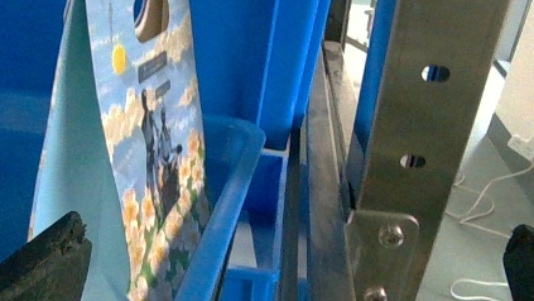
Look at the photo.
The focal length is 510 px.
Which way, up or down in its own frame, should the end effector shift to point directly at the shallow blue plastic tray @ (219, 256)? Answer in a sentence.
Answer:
For pointing at the shallow blue plastic tray @ (219, 256), the required vertical shift in gripper coordinates is down.
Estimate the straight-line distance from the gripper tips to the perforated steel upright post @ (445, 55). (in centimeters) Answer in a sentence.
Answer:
The Euclidean distance from the gripper fingertips to the perforated steel upright post @ (445, 55) is 15.6 centimeters.
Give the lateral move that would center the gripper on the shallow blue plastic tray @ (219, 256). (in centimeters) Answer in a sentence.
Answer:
I need to move sideways to line up with the shallow blue plastic tray @ (219, 256), and the move is 2.5 centimeters to the left.
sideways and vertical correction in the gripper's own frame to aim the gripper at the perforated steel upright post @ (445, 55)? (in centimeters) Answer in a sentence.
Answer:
To center the perforated steel upright post @ (445, 55) on the tool axis, the gripper moves 7.6 centimeters to the right and 2.0 centimeters down.
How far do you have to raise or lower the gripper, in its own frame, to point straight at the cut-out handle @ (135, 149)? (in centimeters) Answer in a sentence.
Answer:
For the arm to point straight at the cut-out handle @ (135, 149), its up/down shift in the tool frame is 4.6 centimeters down.
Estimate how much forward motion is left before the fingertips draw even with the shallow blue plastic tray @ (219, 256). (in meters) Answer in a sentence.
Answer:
Moving straight along its axis, the tool tip reaches the level of the shallow blue plastic tray @ (219, 256) after 0.090 meters.
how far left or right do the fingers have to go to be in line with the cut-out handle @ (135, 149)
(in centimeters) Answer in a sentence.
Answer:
Measured left/right from the fingertips, the cut-out handle @ (135, 149) sits 5.8 centimeters to the left.
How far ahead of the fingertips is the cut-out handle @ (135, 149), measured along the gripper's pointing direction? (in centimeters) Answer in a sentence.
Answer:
The remaining forward travel before the fingers are even with the cut-out handle @ (135, 149) is 9.5 centimeters.
